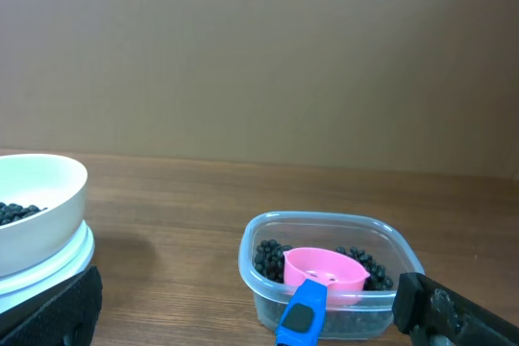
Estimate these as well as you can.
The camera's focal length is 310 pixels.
**Question:** How far forward of the tool tip is the white bowl at (39, 179), along the tool axis? (Unit: millimetres)
**Answer:** 264 millimeters

**Question:** Camera-to-pink scoop range? (Unit: millimetres)
**Answer:** 317 millimeters

**Question:** Camera view: the white bowl at (39, 179) left or right of the gripper?
**Answer:** left

**Question:** Where is the pink scoop left-right relative to the gripper fingers, and how far? (Unit: millimetres)
**Answer:** right 66 millimeters

